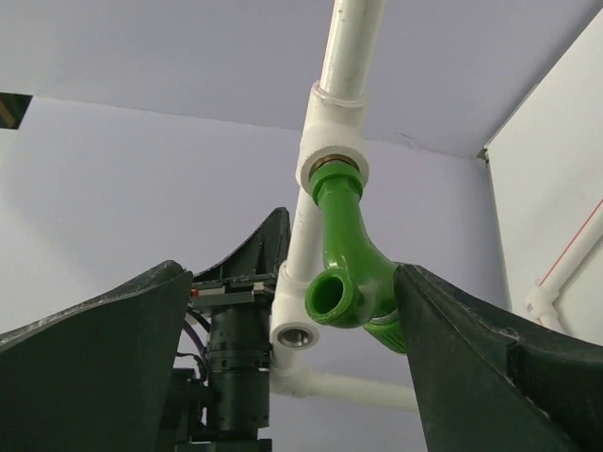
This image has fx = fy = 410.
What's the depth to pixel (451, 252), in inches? 30.4 inches.
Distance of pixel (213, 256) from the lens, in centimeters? 70.8 centimeters.
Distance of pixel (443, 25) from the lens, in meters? 0.610 meters.
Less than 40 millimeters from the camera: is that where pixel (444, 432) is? No.
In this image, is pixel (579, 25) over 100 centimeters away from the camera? No.
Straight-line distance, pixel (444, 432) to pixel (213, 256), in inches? 25.0 inches.
